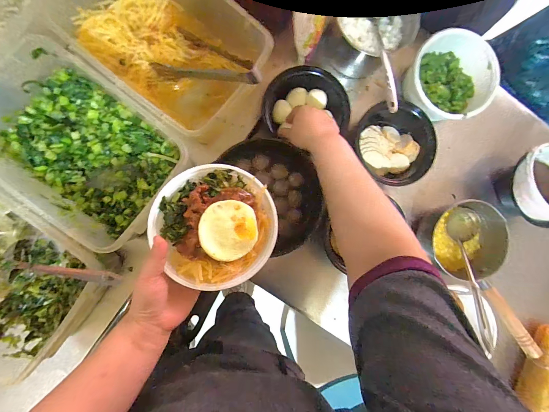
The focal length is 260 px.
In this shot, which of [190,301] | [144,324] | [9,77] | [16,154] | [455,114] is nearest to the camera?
[144,324]

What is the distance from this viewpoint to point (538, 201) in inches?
19.88

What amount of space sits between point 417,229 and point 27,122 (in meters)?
0.743

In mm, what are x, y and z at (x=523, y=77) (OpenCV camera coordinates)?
(804, -413, 838)

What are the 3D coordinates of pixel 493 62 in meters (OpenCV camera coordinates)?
(0.445, -0.292, 0.528)

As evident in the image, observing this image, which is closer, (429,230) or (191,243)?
(191,243)

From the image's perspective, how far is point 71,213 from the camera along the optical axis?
1.331 ft

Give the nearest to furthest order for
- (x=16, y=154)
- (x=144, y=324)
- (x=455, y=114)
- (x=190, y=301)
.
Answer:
(x=144, y=324), (x=190, y=301), (x=16, y=154), (x=455, y=114)

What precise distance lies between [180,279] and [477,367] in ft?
0.980

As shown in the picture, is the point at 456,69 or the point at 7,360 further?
the point at 456,69

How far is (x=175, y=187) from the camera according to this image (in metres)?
0.338

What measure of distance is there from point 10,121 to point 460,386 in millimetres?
663

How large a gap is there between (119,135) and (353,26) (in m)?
0.469

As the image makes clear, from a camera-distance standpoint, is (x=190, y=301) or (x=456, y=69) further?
(x=456, y=69)

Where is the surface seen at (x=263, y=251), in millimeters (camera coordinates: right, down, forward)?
(-16, 63, 361)

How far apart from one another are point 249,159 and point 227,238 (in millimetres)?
218

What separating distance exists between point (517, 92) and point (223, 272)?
1131 millimetres

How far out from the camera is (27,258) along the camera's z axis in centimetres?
45.0

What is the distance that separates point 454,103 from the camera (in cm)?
54.2

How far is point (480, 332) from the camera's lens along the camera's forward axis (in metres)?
0.455

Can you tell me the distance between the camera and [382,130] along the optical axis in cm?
55.4

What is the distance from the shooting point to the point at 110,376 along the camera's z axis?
0.282 m

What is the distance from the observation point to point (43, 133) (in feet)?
1.379
